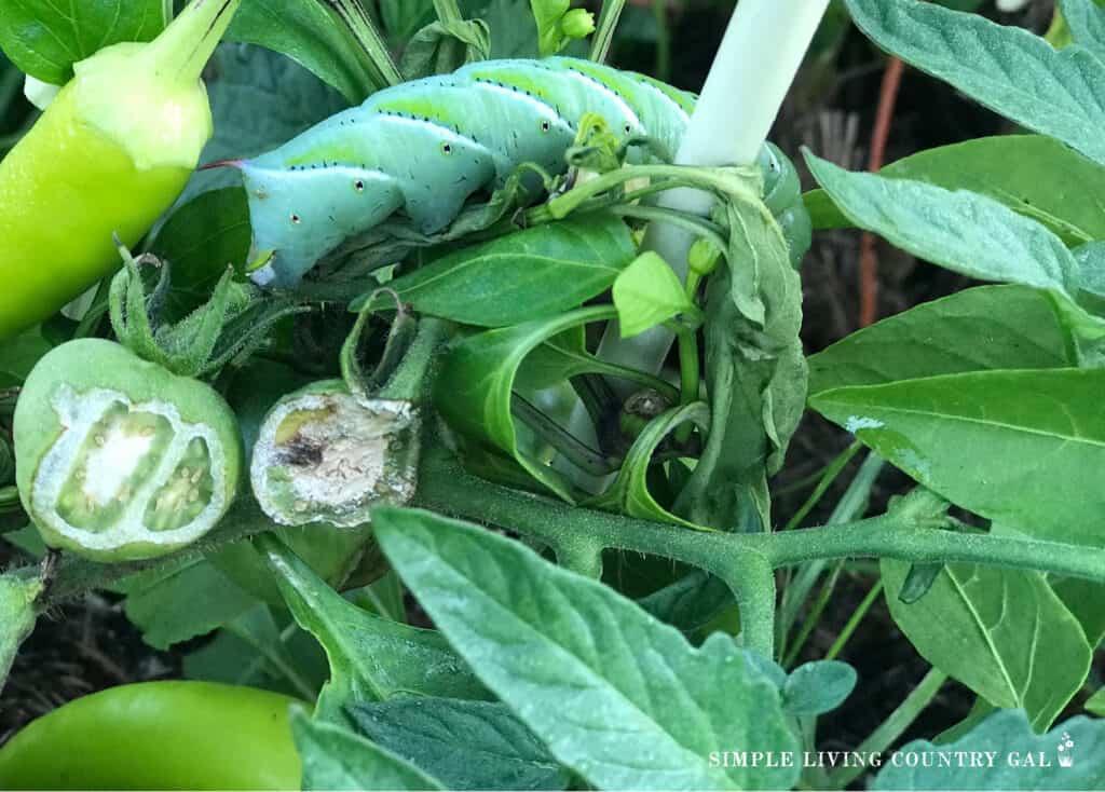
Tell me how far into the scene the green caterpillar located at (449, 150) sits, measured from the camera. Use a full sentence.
The distance between the lens and the green caterpillar located at (449, 150) is 11.4 in.
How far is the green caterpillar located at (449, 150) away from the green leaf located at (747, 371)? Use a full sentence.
Between the green caterpillar located at (449, 150) and the green leaf located at (747, 371), the distance is 2.4 in.
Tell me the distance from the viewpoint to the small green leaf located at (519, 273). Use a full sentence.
Relative to the camera, the small green leaf located at (519, 273) sits at a depth of 10.2 in.
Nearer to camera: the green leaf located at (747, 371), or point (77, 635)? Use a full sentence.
Looking at the green leaf located at (747, 371) and point (77, 635), the camera sits closer to the green leaf located at (747, 371).
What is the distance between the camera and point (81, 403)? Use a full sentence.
Point (81, 403) sits 9.7 in from the camera.
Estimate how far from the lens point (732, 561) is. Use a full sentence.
Measured from the camera, point (732, 561) is 10.5 in away.
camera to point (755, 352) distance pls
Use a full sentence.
Relative to the camera, point (755, 352) sits at a depth of 10.4 in.
